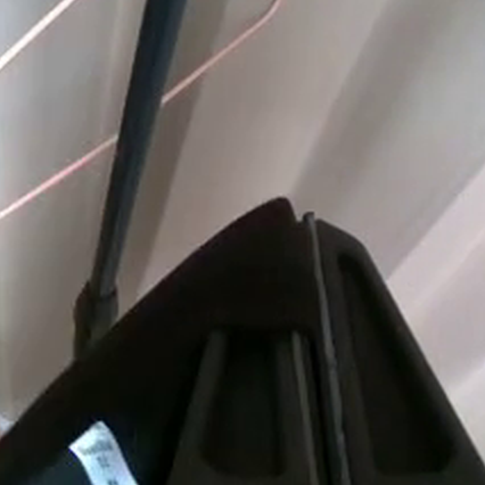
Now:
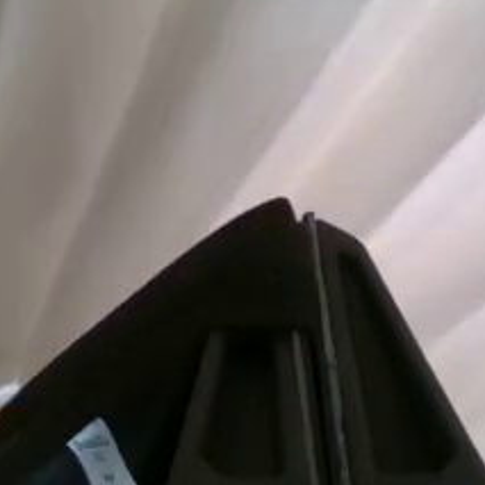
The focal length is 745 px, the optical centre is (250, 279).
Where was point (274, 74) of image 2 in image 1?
[442, 157]
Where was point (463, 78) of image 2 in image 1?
out of view
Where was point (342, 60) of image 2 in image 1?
out of view
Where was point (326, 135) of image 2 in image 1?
out of view
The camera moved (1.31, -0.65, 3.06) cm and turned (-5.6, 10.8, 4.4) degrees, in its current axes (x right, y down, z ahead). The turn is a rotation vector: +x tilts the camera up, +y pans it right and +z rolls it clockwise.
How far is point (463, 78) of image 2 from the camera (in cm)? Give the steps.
Match in image 1: out of view, so can't triangulate
Estimated depth ~ 62.6 cm
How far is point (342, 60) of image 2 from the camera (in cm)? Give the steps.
Match in image 1: out of view, so can't triangulate
Estimated depth ~ 59.9 cm
